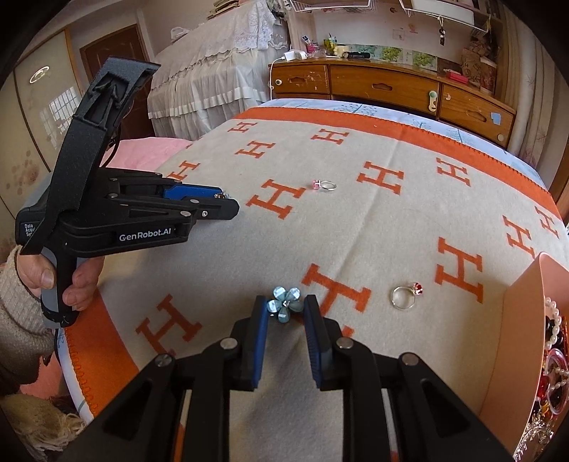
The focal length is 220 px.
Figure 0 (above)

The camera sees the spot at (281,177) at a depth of 222 millimeters.
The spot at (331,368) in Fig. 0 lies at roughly 69 millimeters from the camera.
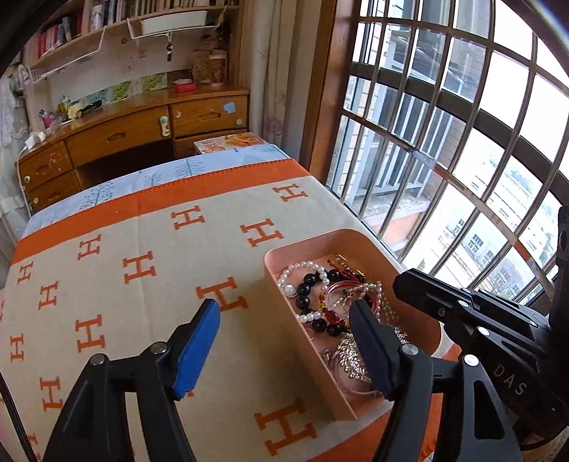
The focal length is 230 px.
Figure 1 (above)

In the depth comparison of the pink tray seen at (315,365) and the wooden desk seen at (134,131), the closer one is the pink tray.
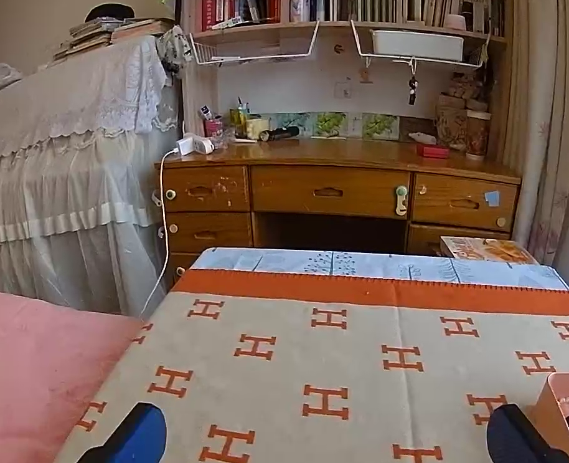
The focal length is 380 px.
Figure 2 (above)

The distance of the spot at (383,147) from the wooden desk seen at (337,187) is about 351 millimeters.
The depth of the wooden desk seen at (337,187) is 1154 millimeters.
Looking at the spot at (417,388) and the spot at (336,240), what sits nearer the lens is the spot at (417,388).
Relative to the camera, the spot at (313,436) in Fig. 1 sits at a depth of 136 millimeters.
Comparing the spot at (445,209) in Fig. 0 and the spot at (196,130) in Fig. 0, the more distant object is the spot at (196,130) in Fig. 0.
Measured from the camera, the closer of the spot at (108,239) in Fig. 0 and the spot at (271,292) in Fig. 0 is the spot at (108,239) in Fig. 0.
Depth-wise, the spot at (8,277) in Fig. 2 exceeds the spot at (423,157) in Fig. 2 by 244 millimeters.
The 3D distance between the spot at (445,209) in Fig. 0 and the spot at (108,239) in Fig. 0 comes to 258 millimeters.
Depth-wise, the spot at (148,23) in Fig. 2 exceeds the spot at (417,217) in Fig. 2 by 180 millimeters.
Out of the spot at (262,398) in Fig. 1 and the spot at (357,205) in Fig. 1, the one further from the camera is the spot at (357,205) in Fig. 1.
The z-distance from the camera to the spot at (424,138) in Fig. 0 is 250 millimeters.
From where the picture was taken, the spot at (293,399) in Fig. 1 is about 164 millimeters away.
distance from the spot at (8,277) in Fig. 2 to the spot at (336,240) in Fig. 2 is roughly 1487 millimeters
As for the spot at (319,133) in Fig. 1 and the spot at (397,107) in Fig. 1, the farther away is the spot at (319,133) in Fig. 1.
